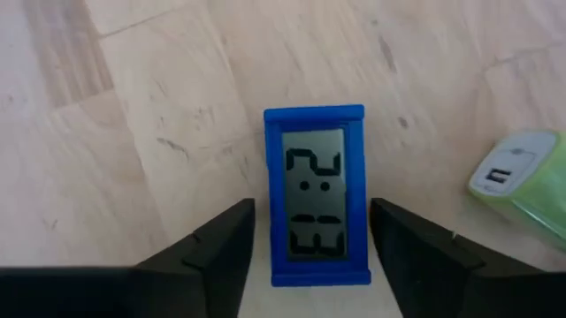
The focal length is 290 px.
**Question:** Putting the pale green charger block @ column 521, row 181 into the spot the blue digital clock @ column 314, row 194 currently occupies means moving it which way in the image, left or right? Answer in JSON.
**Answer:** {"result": "left"}

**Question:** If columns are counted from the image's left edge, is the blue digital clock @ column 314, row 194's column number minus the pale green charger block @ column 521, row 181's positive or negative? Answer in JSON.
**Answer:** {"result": "negative"}

